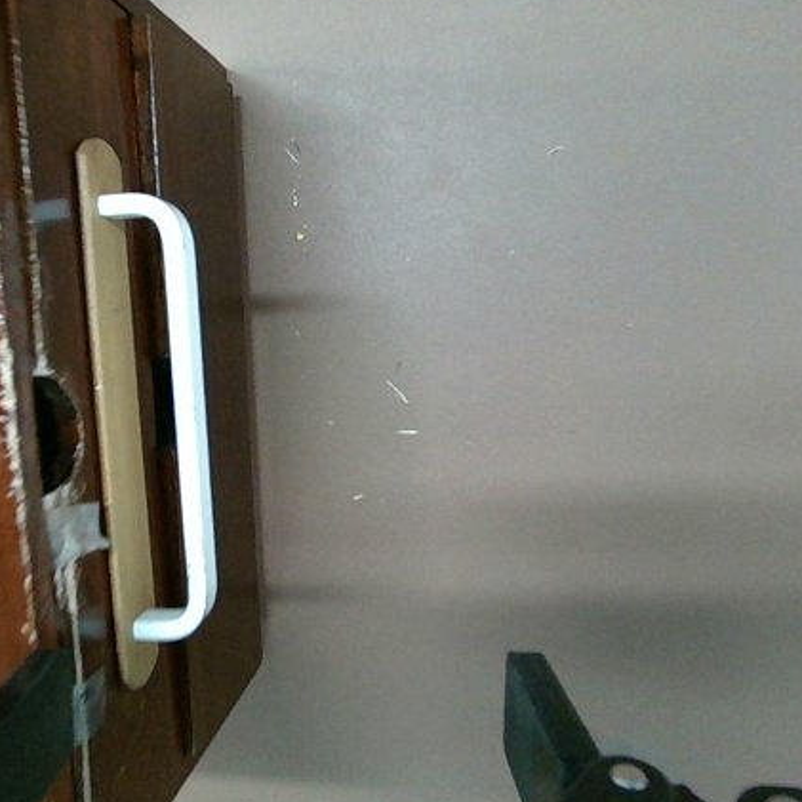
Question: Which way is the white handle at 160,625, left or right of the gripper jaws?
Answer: left

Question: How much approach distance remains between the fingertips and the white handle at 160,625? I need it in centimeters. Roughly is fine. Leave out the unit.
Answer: 10

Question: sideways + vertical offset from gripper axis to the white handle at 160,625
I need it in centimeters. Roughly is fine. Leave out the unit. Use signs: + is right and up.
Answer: [-5, -3]

